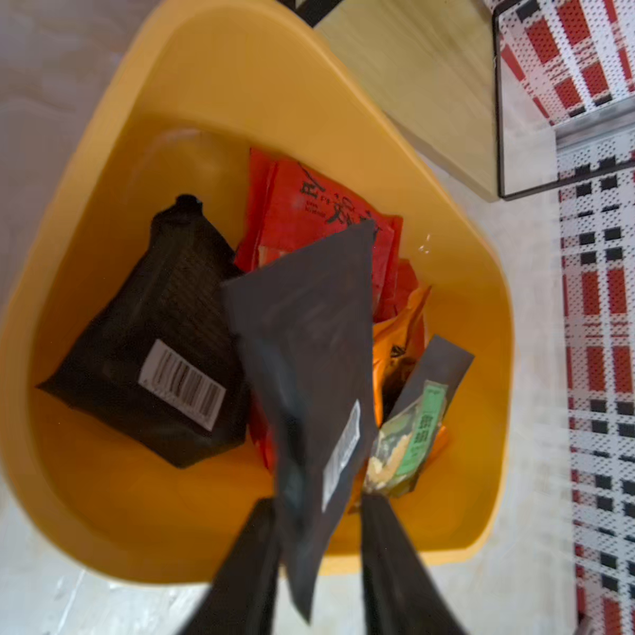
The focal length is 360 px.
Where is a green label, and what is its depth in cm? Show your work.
Position in the image: (435, 391)
Edge pixels: (409, 473), (438, 383)
Apparent span = √((438 − 409)² + (473 − 383)²) = 95 px
Actual span ≈ 4.9 cm
Distance = focal length × actual span ÷ apparent span = 360 × 4.9 ÷ 95 = 18.6 cm
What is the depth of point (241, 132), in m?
0.16
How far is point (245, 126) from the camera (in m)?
0.16
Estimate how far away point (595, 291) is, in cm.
58.0
